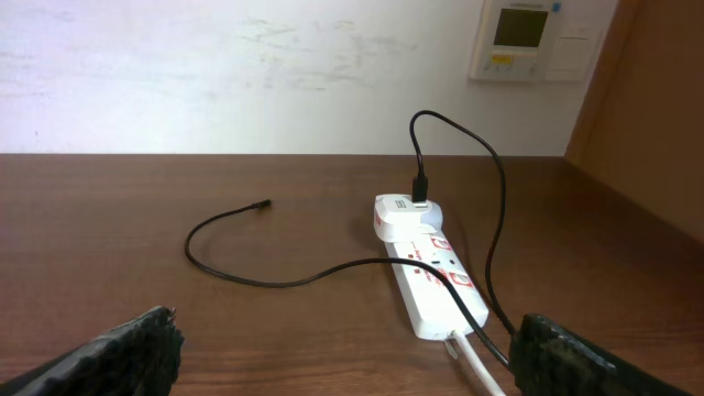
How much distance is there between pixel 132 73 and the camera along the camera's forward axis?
1.694 feet

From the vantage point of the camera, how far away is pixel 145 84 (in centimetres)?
52.6

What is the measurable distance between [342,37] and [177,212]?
0.342m

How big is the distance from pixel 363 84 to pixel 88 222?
42.1 cm

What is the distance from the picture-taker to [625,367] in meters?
0.063

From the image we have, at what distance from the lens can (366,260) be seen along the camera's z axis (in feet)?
1.243

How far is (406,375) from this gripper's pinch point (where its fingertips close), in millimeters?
206

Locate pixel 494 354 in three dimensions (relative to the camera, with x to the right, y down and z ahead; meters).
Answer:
(0.115, 0.125, 0.280)

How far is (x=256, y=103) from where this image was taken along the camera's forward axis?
56.5 centimetres

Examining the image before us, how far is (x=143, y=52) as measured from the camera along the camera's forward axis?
505mm

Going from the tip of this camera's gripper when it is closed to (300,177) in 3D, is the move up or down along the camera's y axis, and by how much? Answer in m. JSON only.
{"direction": "up", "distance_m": 0.065}

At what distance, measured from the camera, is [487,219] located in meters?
0.477

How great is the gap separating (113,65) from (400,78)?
1.406ft

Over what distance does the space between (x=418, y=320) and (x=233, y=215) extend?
0.262m

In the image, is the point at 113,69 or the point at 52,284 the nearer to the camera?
the point at 52,284

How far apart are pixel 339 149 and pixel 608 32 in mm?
487

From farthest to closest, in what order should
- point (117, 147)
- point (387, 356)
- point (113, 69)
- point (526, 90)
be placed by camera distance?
point (526, 90) → point (117, 147) → point (113, 69) → point (387, 356)

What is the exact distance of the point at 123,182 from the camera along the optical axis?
494mm

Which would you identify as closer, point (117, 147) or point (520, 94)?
point (117, 147)

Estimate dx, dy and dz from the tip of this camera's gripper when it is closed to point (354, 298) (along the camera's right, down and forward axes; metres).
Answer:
(0.006, 0.060, 0.239)

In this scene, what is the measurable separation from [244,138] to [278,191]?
0.481 ft

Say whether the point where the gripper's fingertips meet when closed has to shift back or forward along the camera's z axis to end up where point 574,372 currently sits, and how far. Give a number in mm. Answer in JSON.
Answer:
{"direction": "back", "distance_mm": 24}

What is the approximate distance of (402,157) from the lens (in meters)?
0.635

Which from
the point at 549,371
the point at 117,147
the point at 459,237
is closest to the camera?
the point at 549,371

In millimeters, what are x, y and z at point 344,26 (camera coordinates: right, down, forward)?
(-6, -253, 529)

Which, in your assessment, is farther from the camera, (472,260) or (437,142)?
(437,142)

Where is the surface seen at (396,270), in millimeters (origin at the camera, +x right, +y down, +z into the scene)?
(47, 72, 353)
